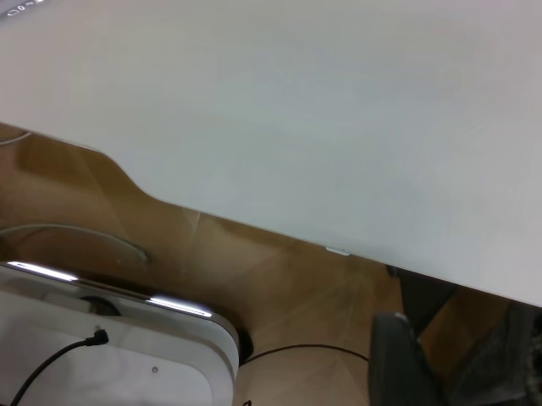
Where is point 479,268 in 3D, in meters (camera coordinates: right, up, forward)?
(0.173, -0.050, 0.421)

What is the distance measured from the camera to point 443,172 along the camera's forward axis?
0.421 metres

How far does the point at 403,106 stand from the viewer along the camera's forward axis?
16.56 inches

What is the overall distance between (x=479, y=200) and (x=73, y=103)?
336 millimetres

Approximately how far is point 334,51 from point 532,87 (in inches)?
6.42

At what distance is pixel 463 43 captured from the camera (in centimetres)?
42.3

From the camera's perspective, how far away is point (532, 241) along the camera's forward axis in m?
0.420

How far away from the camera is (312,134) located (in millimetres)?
418

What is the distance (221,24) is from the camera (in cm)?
41.8

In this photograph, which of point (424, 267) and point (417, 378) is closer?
point (417, 378)

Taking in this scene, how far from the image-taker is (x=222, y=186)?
41.6 centimetres

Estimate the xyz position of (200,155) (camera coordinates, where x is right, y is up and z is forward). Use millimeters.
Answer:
(-53, 42, 415)

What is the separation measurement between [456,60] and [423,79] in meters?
0.031

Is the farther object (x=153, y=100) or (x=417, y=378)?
(x=153, y=100)

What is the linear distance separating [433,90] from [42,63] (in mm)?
314

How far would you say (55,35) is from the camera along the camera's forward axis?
16.32 inches

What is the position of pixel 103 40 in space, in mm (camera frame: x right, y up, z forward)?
(-130, 134, 415)

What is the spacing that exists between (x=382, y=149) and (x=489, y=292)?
0.146 metres

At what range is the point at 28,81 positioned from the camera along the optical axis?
413 mm

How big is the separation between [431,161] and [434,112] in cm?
3.9

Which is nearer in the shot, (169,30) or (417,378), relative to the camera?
(417,378)
